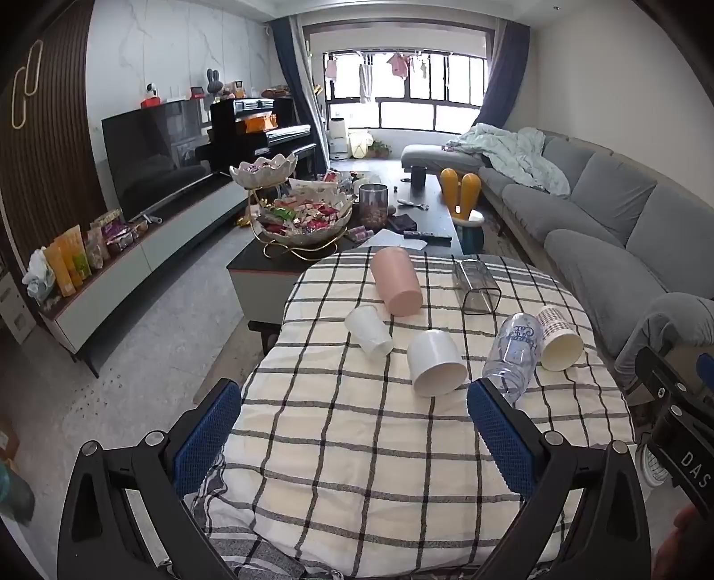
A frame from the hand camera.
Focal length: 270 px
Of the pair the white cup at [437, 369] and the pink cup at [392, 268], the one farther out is the pink cup.
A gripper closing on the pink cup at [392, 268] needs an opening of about 67 mm.
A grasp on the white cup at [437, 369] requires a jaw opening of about 62 mm.
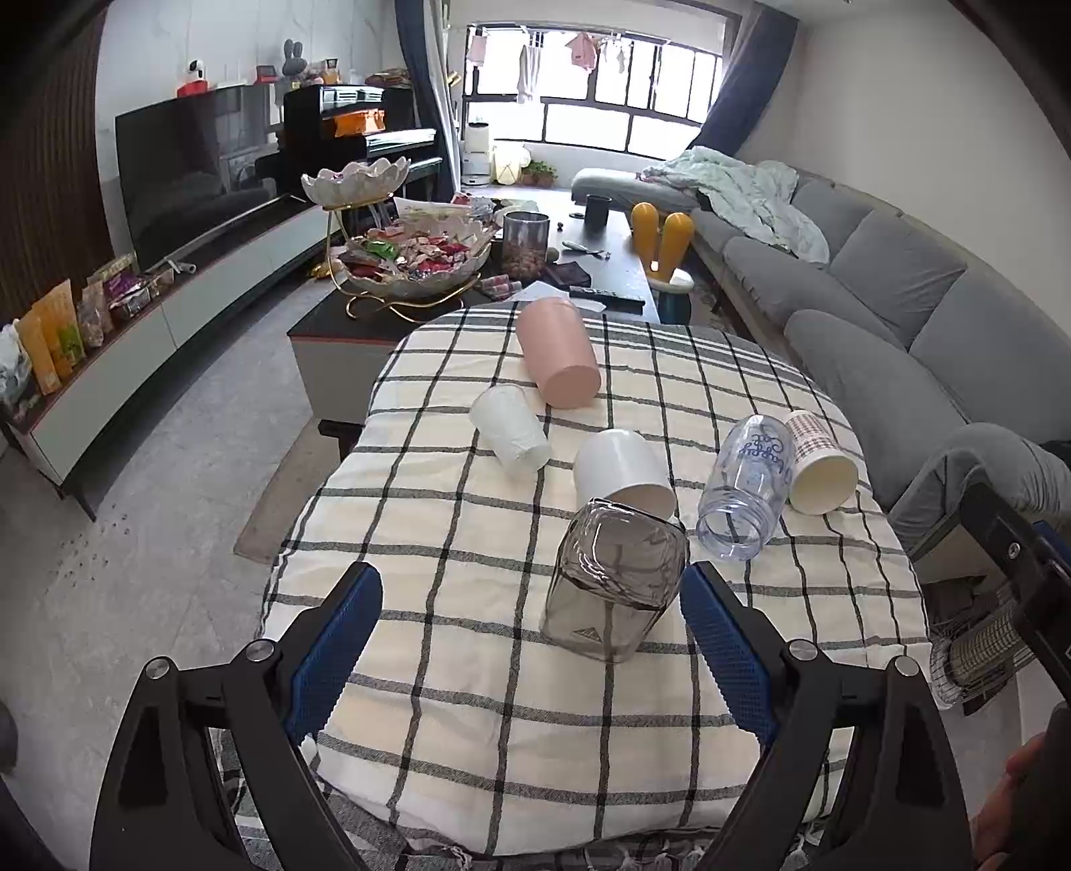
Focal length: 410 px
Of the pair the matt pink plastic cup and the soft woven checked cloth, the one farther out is the matt pink plastic cup.
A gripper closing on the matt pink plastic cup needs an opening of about 67 mm.
